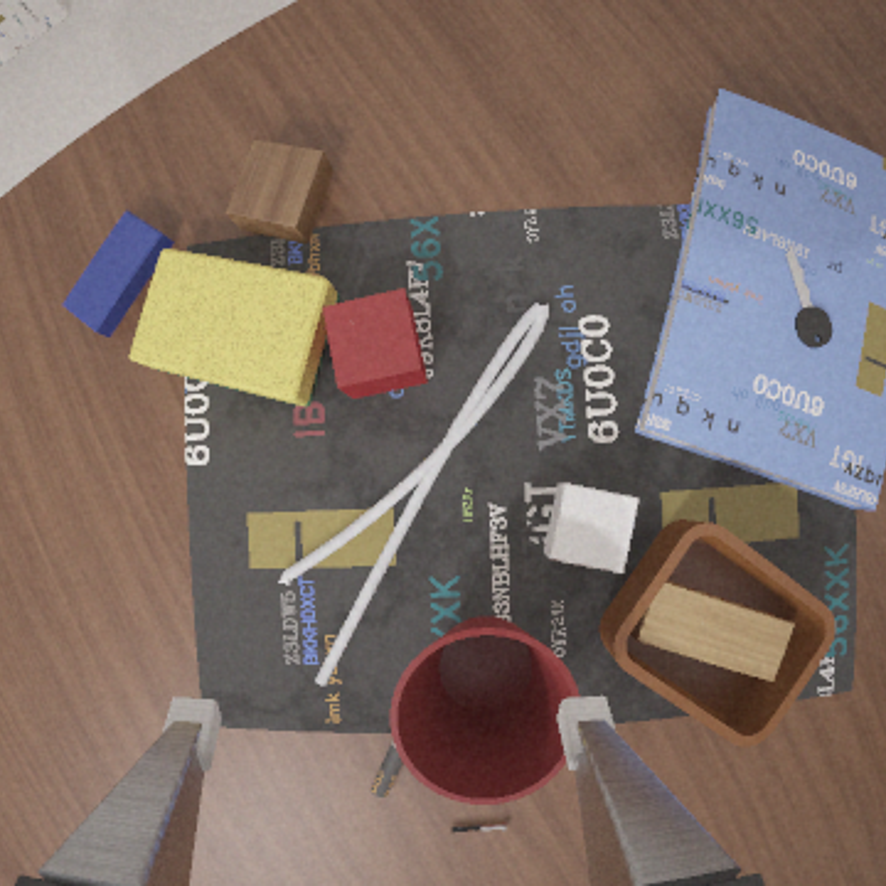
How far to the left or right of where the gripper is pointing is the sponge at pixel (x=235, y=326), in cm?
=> 8.1 centimeters to the left
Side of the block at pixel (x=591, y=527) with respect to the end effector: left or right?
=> Right
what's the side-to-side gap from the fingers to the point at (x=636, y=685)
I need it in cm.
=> 13.5 centimeters to the right
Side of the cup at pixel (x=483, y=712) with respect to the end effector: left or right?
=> Right
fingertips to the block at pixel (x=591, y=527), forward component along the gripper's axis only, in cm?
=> 16.5 centimeters
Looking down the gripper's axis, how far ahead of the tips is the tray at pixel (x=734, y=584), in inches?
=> 6.5 inches
